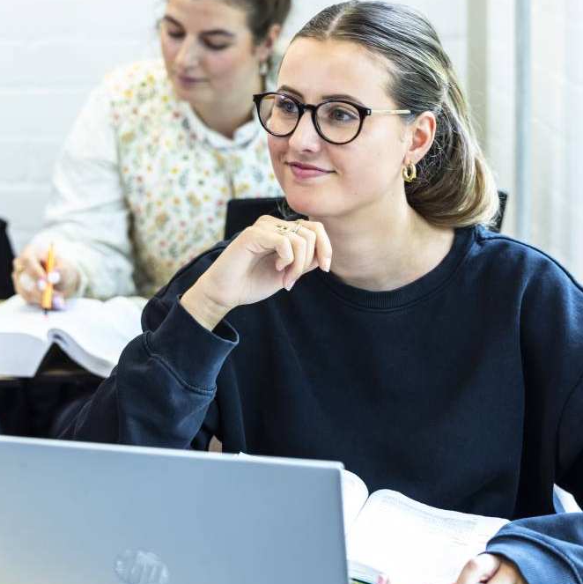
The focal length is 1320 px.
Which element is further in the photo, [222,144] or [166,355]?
[222,144]

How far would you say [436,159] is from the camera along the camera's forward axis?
1.69 meters

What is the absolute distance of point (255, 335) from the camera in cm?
166

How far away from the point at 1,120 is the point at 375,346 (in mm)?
2198

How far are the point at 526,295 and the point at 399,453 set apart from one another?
0.80 ft

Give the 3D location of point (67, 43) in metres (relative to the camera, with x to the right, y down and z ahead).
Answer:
(-0.59, -0.66, 3.51)

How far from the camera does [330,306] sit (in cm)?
164

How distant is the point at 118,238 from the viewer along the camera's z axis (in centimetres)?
286

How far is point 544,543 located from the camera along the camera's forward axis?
4.08 ft

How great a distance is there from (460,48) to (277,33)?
85 centimetres

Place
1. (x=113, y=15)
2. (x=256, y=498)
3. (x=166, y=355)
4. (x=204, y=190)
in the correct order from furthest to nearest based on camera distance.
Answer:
(x=113, y=15), (x=204, y=190), (x=166, y=355), (x=256, y=498)

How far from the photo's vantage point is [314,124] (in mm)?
1551

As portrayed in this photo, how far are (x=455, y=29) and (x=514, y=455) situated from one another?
7.08 feet

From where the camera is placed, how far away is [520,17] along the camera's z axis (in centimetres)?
309

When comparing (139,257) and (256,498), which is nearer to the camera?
(256,498)

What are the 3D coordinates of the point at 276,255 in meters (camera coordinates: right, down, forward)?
(-0.02, -0.04, 1.53)

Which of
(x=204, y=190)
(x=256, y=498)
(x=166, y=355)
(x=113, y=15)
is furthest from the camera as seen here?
(x=113, y=15)

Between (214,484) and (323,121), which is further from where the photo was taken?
(323,121)

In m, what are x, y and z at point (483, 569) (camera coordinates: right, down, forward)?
(0.18, 0.25, 1.21)

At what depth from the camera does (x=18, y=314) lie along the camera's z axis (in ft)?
7.98

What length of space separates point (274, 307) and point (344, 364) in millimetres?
114

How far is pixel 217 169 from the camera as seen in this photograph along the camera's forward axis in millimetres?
2857

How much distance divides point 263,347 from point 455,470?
283 mm
